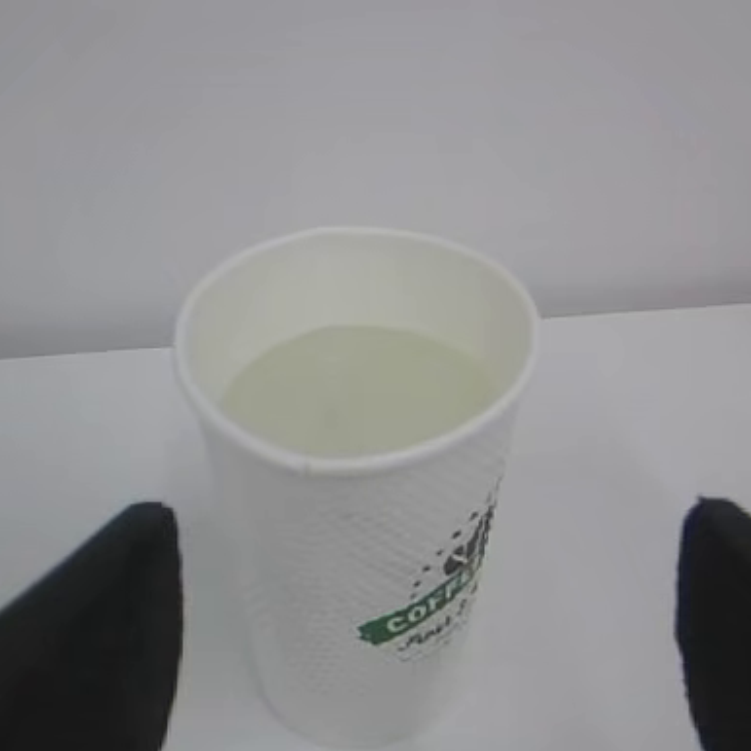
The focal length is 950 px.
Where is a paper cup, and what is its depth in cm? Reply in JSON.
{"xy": [360, 551], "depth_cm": 19.4}
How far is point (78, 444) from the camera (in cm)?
34.9
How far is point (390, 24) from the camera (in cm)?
34.9
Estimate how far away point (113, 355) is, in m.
0.396
